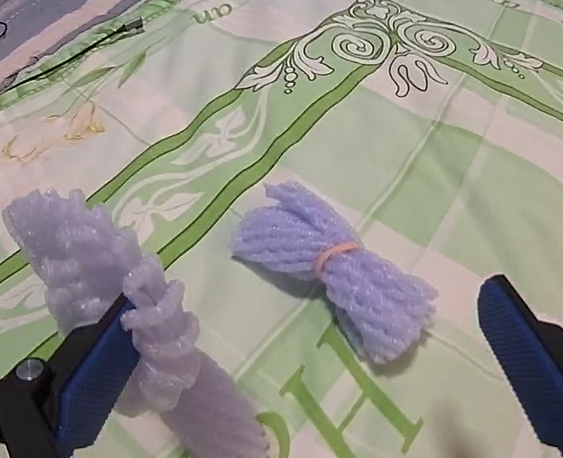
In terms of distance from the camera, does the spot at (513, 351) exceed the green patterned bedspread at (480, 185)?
no
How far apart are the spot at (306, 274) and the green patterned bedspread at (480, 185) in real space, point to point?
about 15.3 centimetres
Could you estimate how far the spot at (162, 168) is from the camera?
about 30.2 centimetres
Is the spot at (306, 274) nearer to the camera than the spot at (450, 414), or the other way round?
the spot at (450, 414)
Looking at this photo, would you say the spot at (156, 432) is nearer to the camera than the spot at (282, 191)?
yes
